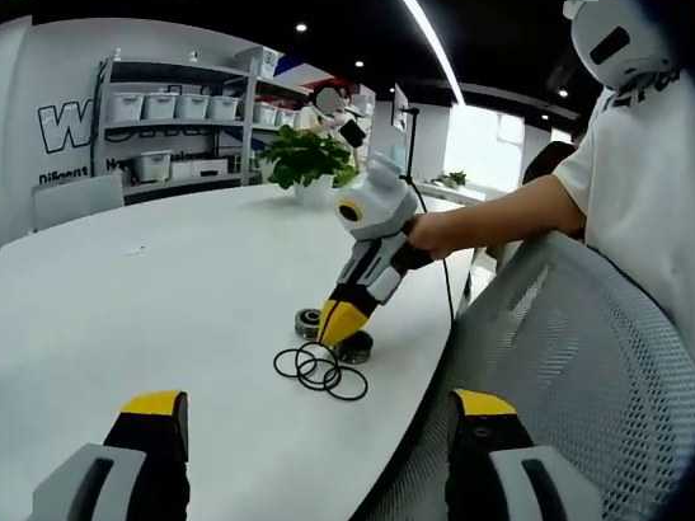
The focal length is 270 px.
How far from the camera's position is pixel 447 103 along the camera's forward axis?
189.91 inches

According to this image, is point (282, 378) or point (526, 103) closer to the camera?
point (282, 378)

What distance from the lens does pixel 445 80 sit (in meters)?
4.015

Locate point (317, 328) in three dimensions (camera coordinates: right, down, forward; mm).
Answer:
(-34, 76, 291)

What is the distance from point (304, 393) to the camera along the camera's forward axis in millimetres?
223

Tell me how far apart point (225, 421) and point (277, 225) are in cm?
59.4

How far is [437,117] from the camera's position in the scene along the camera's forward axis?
198.41 inches

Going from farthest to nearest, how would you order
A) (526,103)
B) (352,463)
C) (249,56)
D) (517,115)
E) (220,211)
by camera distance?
(517,115), (526,103), (249,56), (220,211), (352,463)

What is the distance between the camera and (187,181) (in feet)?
6.710

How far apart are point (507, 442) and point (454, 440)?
2.2 cm

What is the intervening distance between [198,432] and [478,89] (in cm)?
560.2

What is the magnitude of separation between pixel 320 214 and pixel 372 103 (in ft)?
15.649

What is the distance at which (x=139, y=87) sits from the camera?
5.211 feet

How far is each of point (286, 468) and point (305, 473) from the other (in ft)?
0.048

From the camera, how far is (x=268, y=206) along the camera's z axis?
37.17 inches

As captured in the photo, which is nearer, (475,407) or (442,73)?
(475,407)

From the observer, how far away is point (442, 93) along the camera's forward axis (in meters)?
4.771

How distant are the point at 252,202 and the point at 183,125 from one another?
1657 mm

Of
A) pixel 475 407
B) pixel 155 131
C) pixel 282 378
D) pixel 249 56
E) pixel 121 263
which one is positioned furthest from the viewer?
pixel 249 56

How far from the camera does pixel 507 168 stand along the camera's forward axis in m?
4.612

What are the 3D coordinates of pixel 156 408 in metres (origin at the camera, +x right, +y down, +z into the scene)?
(-0.074, 0.057, 0.073)

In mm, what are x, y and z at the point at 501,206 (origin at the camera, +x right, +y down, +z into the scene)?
(201, -72, 305)

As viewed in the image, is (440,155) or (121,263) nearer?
(121,263)
